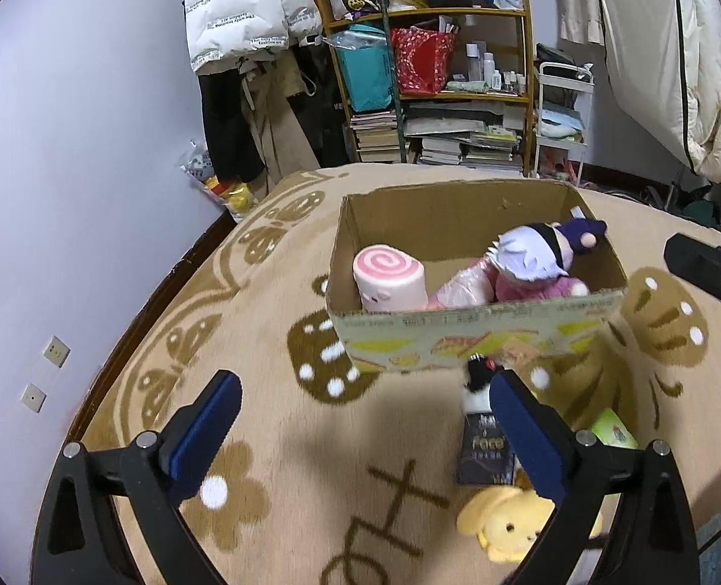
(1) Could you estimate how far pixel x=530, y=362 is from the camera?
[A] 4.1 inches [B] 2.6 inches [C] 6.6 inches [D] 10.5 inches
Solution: [D]
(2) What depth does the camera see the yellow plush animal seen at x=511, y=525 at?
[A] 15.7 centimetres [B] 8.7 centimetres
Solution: [A]
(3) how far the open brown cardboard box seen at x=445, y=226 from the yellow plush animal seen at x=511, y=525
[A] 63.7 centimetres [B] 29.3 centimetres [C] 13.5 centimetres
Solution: [B]
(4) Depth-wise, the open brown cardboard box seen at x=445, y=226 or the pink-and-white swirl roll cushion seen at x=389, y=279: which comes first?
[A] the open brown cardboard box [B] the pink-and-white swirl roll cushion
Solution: [B]
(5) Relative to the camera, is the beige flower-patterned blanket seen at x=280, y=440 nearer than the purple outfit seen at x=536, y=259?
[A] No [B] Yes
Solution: [A]
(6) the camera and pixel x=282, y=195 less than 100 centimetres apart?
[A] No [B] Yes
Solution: [B]
